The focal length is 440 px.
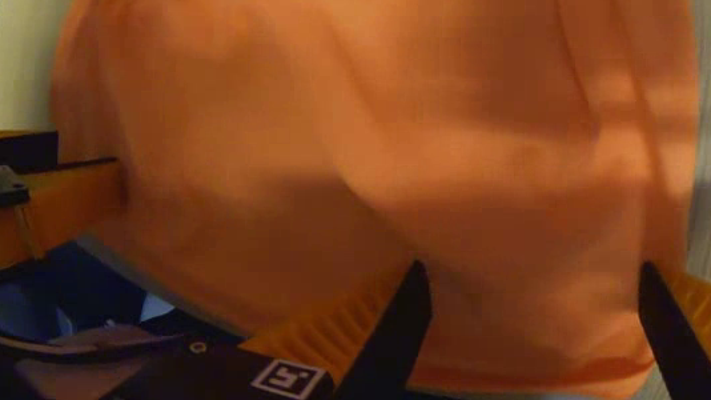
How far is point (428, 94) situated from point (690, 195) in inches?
3.70

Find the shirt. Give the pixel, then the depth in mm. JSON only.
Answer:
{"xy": [390, 36], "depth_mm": 132}

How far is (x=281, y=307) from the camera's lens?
181 millimetres

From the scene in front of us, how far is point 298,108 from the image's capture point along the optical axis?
0.155 m

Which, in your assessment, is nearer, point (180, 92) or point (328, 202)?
point (328, 202)

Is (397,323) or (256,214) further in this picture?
(256,214)

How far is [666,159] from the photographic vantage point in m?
0.104

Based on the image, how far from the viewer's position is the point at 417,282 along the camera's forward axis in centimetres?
14.1

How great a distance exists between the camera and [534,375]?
5.75 inches

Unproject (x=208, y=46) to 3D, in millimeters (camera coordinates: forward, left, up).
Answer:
(171, 70, 68)

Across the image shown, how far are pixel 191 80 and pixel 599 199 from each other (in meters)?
0.174

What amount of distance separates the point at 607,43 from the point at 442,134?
0.203ft

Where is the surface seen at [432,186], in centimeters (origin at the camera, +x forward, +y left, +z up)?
(13.5, -2.4, 0.5)

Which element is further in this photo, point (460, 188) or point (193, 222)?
point (193, 222)

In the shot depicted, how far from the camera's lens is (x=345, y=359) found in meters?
0.106

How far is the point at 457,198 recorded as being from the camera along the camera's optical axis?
5.22 inches

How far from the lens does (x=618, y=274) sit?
0.122m

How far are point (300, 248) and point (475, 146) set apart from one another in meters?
0.084
